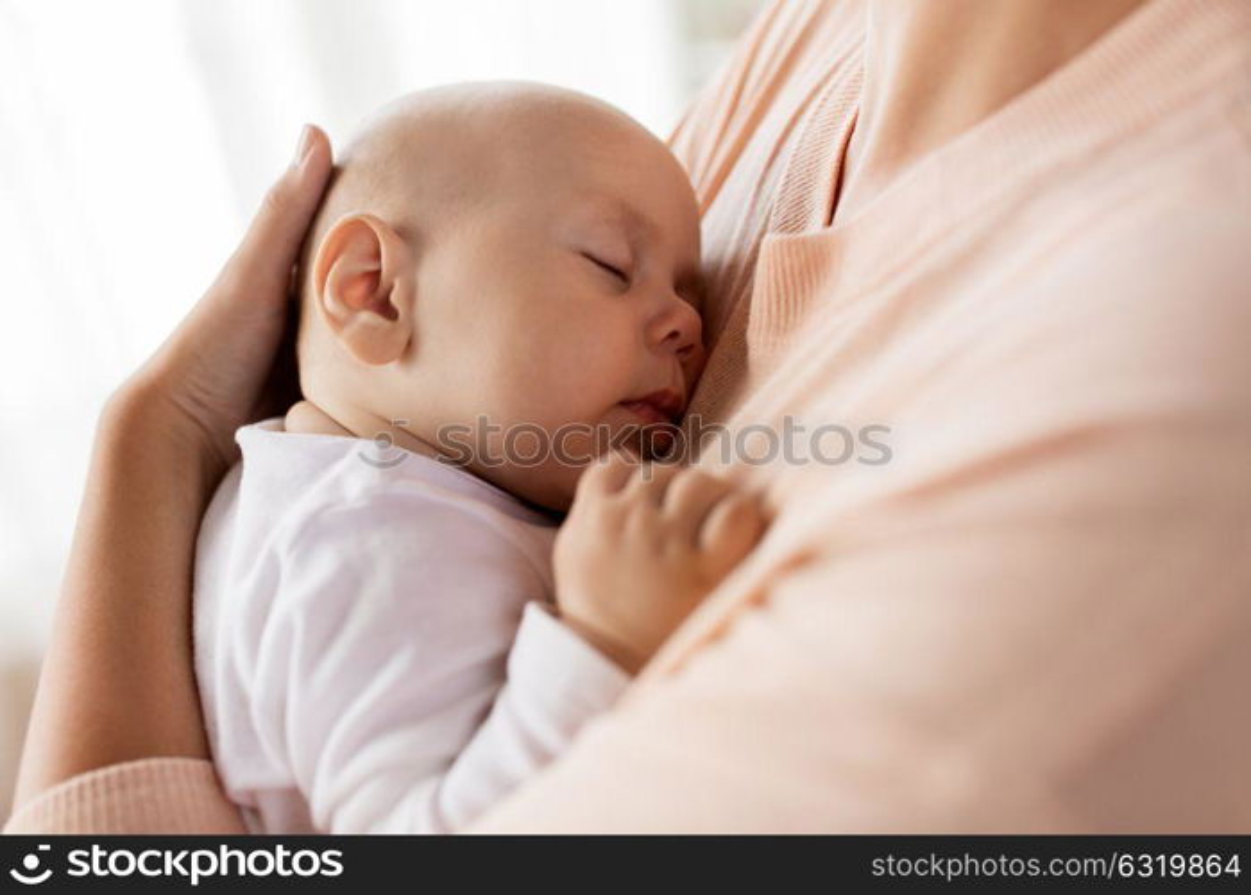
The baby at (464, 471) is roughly 17cm across.
